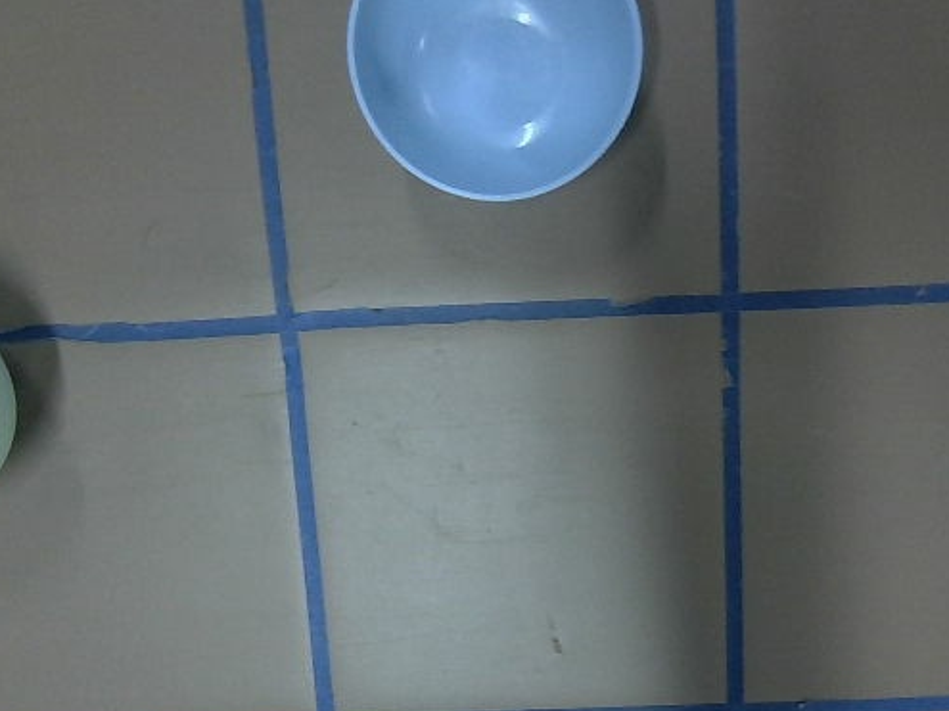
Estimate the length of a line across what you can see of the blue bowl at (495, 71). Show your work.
Real span: about 13.2 cm
Opposite edges: (353, 83), (639, 83)
Span in pixels = 639 - 353 = 286 px
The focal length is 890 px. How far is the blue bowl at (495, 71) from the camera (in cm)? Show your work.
Depth = focal length * real span / span in pixels = 890 * 13.2 / 286 = 41.1 cm
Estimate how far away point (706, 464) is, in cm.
49.8
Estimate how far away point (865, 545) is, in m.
0.51
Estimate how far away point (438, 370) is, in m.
0.49
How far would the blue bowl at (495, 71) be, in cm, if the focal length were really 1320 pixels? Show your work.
Depth = focal length * real span / span in pixels = 1320 * 13.2 / 286 = 60.9 cm
